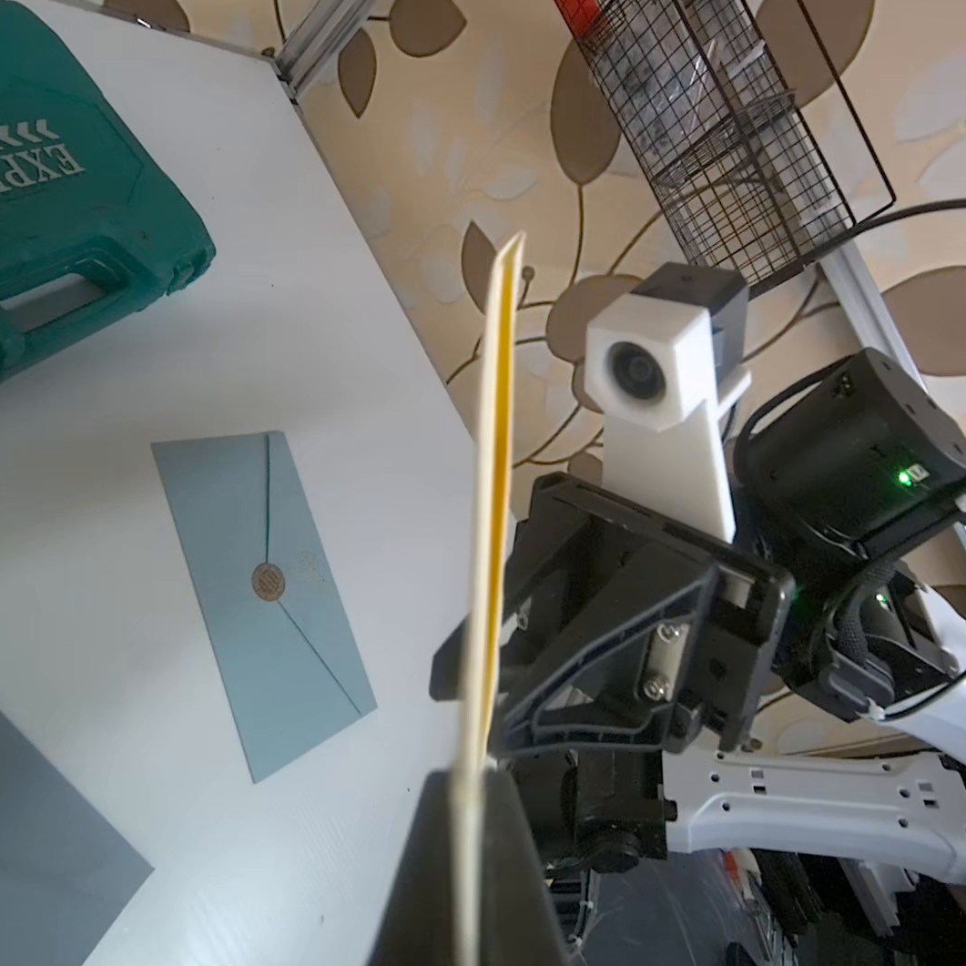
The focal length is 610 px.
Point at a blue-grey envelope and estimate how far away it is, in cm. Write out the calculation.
Location: (299, 689)
Edges: (221, 438), (315, 745)
Span in the image = √((315 - 221)² + (745 - 438)²) = 321 px
Actual span ≈ 21.7 cm
Depth = focal length × actual span / span in the image = 610 × 21.7 / 321 = 41.2 cm
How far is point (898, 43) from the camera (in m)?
0.519
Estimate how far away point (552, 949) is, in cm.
6.2
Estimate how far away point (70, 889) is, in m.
0.295
